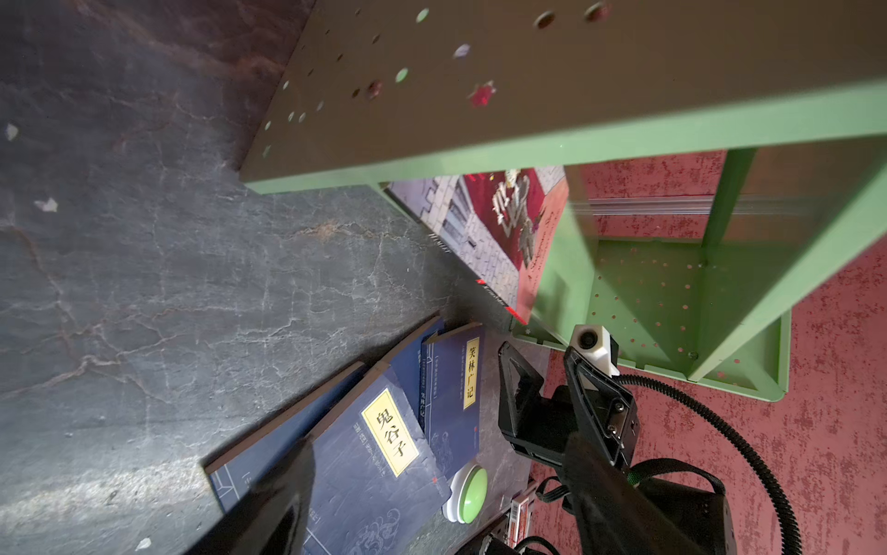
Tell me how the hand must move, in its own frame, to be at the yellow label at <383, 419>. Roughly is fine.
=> 5 cm to the left, 16 cm down, 14 cm forward.
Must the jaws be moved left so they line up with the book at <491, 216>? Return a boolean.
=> False
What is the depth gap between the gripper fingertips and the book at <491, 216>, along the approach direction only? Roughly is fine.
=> 14 cm.
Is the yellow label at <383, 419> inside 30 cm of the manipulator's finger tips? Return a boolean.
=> True
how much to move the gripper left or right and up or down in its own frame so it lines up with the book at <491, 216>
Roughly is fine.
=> 3 cm to the right, 3 cm up.
